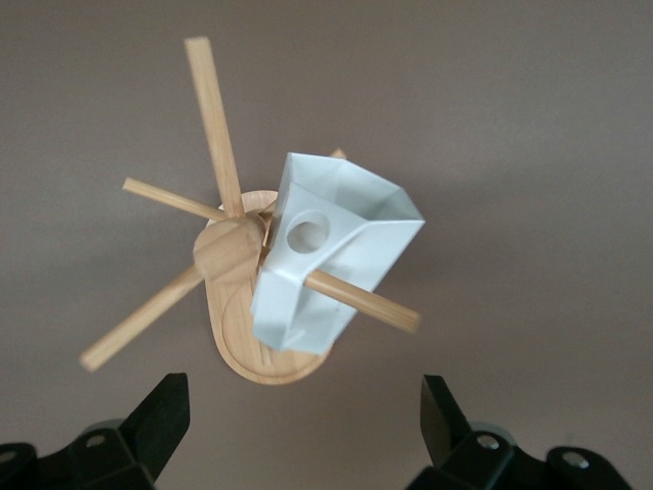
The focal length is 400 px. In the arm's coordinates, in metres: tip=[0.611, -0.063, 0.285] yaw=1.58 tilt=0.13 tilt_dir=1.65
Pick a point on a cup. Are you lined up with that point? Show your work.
Cup: at (327, 254)
Spot straight below the gripper: (297, 346)
Offset right in the image ≈ 0.013 m
Offset up in the image ≈ 0.058 m
Image right, in the arm's axes = (cos(yaw), sin(yaw)) = (cos(1.58), sin(1.58)) = (-0.009, 1.000)
Image up, in the arm's axes = (-sin(yaw), cos(yaw)) = (-1.000, -0.009)
Move = offset right × image right + offset up × image up = 0.013 × (-0.009, 1.000) + 0.058 × (-1.000, -0.009) = (-0.058, 0.012) m
Goal = tip + move = (0.611, -0.063) + (-0.058, 0.012) = (0.553, -0.051) m
Length of the move = √((-0.058)² + 0.012²) = 0.059 m
Lined up (within 0.02 m)? 0.059 ≥ 0.02, so no
